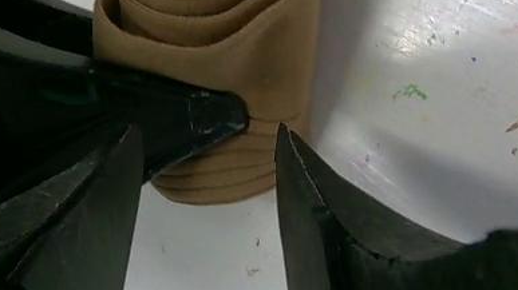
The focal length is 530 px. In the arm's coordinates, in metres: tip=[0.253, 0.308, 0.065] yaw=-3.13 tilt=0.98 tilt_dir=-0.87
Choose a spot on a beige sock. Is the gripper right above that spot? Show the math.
Beige sock: at (213, 11)
Going straight down, the gripper lands at: (289, 117)
Error right in the image ≈ -0.009 m
Error up in the image ≈ 0.036 m
Image right, in the arm's axes = (cos(yaw), sin(yaw)) = (cos(-3.13), sin(-3.13)) = (-1.000, -0.012)
Image up, in the arm's axes = (-sin(yaw), cos(yaw)) = (0.012, -1.000)
Move = error right * image right + error up * image up = -0.009 * (-1.000, -0.012) + 0.036 * (0.012, -1.000) = (0.009, -0.036) m
Goal = tip + move = (0.253, 0.308) + (0.009, -0.036) = (0.262, 0.272) m
Length of the move = sqrt(0.009^2 + (-0.036)^2) = 0.037 m
Lined up (within 0.02 m)? 0.037 >= 0.02, so no
